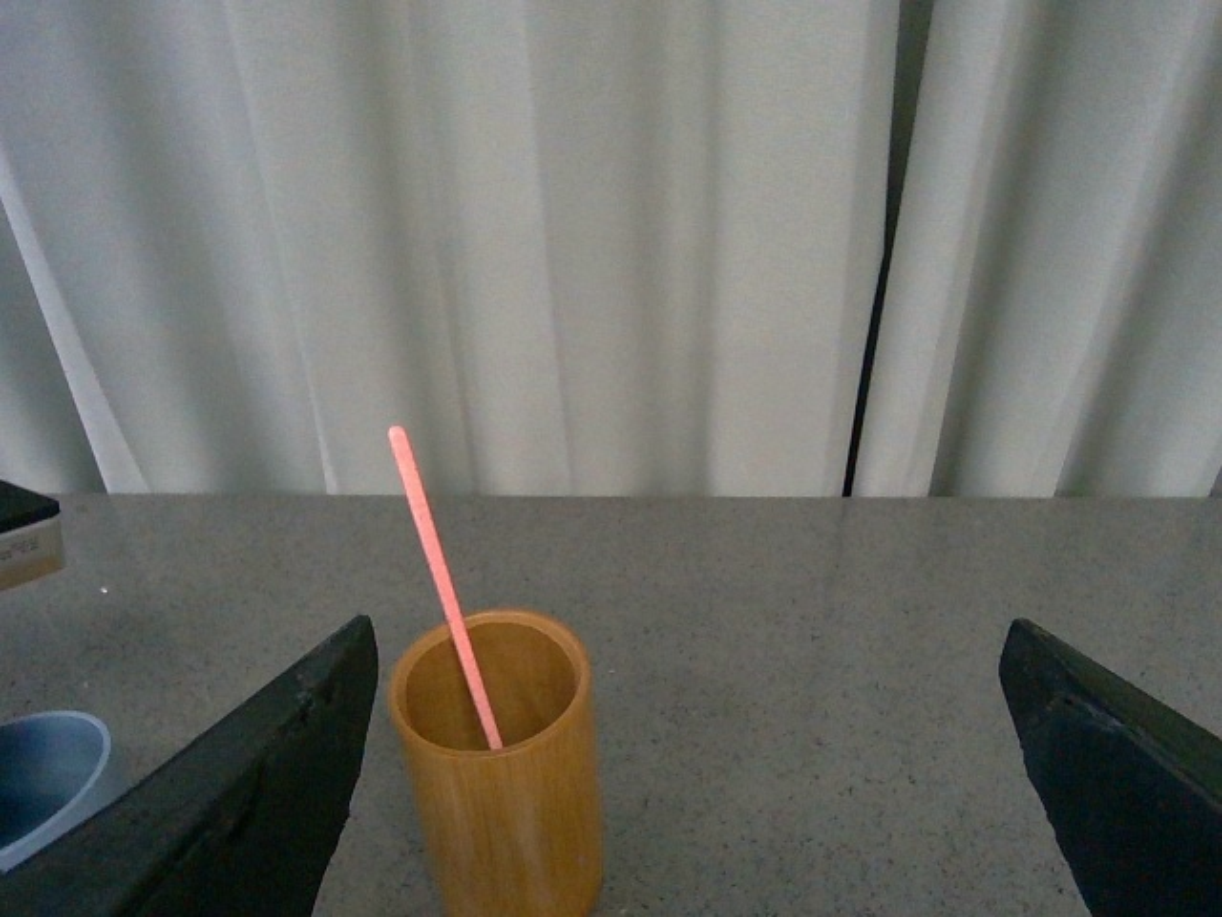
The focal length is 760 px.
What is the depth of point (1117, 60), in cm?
47.8
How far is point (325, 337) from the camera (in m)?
0.584
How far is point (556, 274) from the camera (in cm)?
54.7
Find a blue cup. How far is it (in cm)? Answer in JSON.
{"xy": [39, 772], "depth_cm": 31.1}
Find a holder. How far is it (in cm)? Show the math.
Position in the image: (506, 822)
Endpoints: (409, 771), (594, 759)
Size in the image = √((594 − 409)² + (771 − 759)²) = 185 px
True size ≈ 6.8 cm
Depth = focal length × true size / size in the image = 760 × 6.8 / 185 = 27.9 cm
